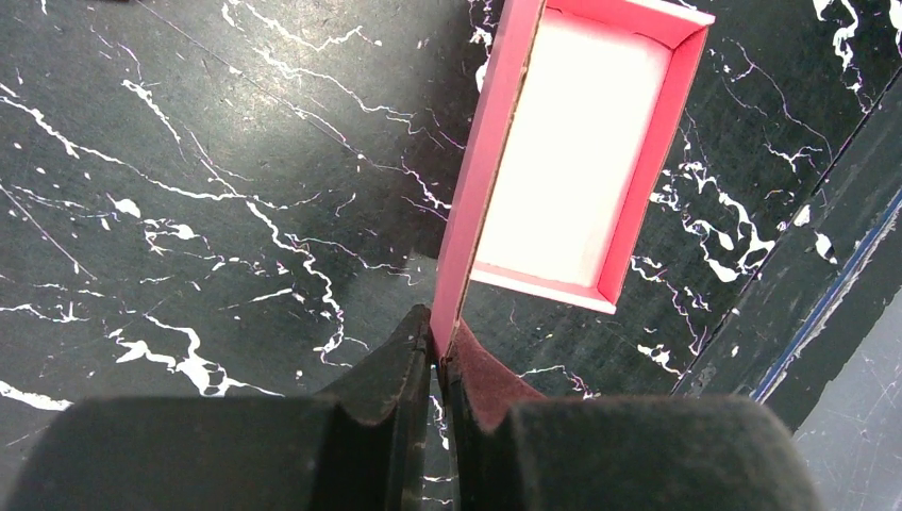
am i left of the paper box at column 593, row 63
yep
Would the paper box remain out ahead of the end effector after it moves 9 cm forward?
yep
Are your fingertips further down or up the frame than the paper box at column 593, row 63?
down
